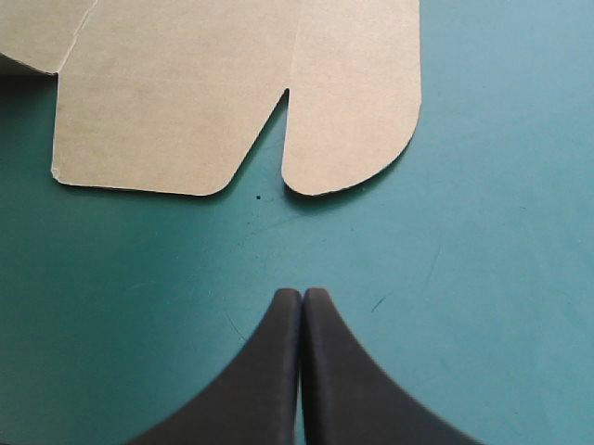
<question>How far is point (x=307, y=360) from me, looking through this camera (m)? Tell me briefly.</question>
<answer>Point (x=307, y=360) has a depth from the camera of 0.092 metres.</answer>
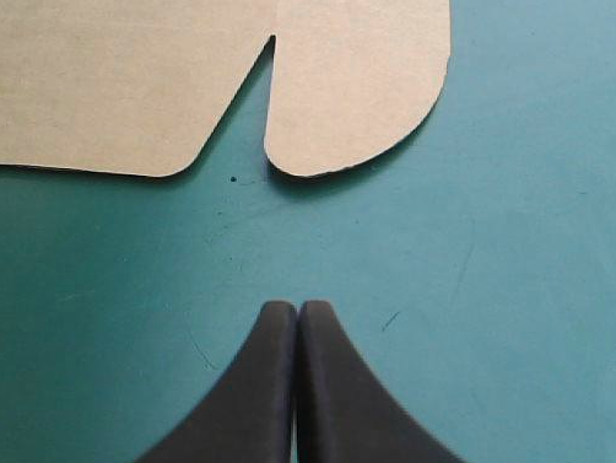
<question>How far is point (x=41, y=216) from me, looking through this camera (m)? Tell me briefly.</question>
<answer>Point (x=41, y=216) has a depth from the camera of 0.270 metres.</answer>
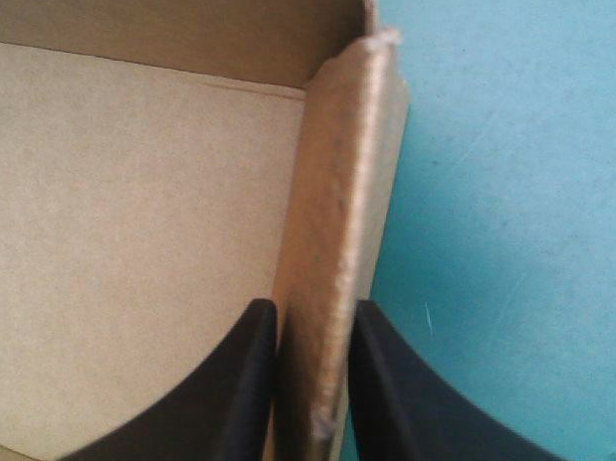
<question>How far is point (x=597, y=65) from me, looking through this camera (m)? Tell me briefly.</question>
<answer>Point (x=597, y=65) has a depth from the camera of 0.160 metres.</answer>
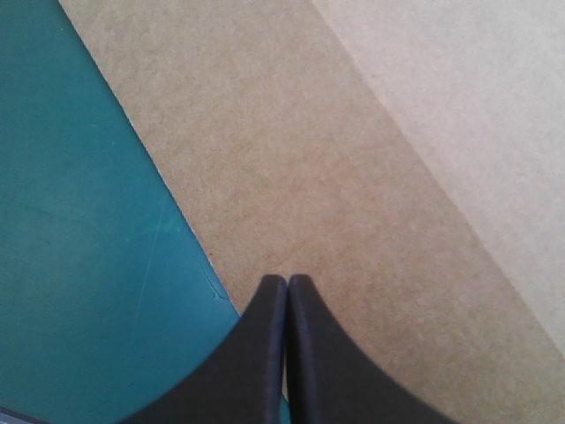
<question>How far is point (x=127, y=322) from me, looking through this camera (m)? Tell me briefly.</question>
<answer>Point (x=127, y=322) has a depth from the camera of 0.192 metres.</answer>
